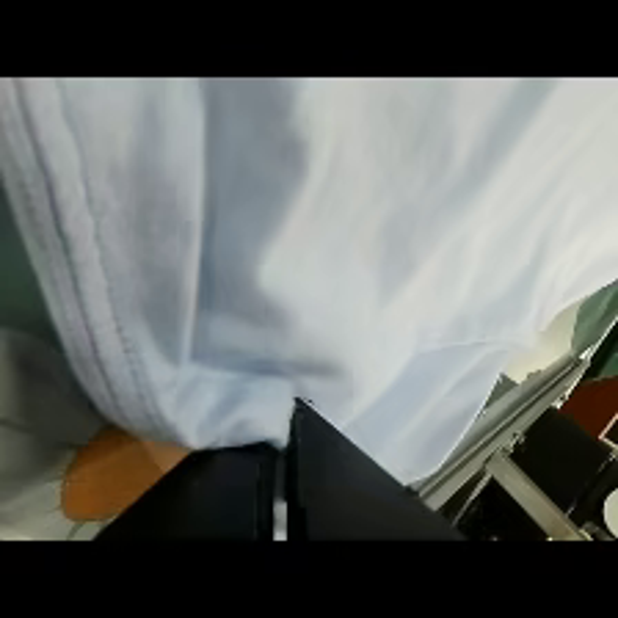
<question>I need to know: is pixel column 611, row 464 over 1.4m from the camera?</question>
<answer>nope</answer>
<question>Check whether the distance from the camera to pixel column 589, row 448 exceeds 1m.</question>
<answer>nope</answer>
